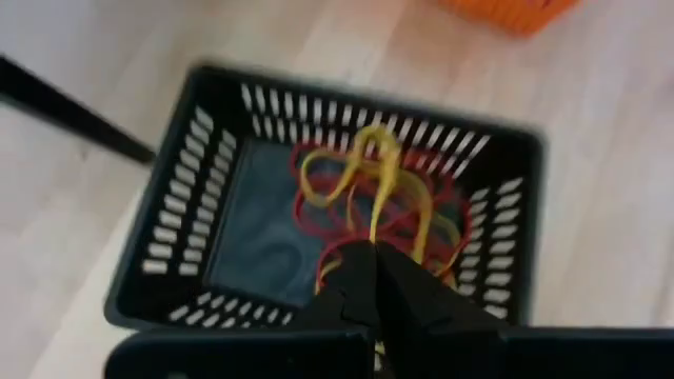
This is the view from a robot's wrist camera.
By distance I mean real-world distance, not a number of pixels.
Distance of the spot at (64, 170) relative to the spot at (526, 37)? about 0.293 metres
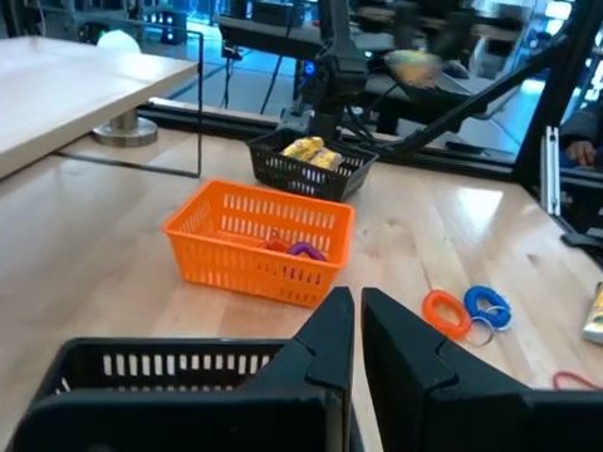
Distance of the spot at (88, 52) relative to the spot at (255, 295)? about 0.342 metres
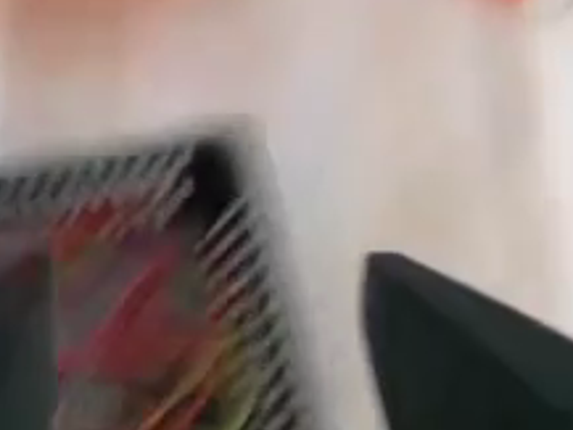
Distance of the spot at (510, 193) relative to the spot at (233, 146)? about 0.117 metres
